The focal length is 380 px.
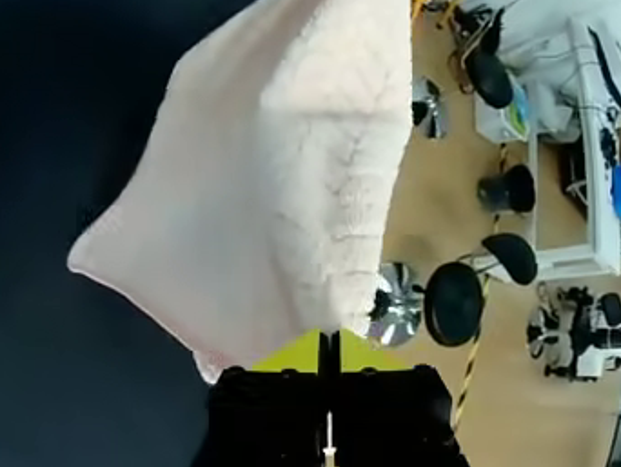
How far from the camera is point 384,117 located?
0.17 meters

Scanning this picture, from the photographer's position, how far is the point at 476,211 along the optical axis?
6.583 feet

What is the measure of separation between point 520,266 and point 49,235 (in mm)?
1359

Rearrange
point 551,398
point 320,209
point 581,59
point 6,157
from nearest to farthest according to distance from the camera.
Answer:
point 320,209 < point 6,157 < point 581,59 < point 551,398

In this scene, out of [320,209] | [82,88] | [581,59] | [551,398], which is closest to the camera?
[320,209]

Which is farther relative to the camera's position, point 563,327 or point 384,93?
point 563,327

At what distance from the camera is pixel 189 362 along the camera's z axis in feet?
1.48

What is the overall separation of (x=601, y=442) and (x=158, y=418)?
480.9cm

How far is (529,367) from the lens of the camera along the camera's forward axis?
2.14 m

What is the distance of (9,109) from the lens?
359mm

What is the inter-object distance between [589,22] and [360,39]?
8.457 feet

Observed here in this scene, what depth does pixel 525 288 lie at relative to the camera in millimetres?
2209

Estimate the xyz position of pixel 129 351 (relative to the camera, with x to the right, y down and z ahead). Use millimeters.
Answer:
(-220, 147, 416)

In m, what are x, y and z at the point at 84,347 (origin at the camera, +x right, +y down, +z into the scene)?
(-0.270, 0.142, 0.387)

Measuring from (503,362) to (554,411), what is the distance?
100.8 centimetres

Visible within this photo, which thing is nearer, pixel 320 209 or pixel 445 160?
pixel 320 209

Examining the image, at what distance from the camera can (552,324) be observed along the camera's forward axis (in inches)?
90.11

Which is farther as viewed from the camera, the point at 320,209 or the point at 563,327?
the point at 563,327

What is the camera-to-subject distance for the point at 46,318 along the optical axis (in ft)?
1.21

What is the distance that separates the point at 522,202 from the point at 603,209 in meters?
0.51

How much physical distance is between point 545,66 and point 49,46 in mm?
2867

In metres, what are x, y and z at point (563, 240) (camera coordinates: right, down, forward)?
(1.994, 0.099, 2.555)

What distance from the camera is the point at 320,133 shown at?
16.3 cm
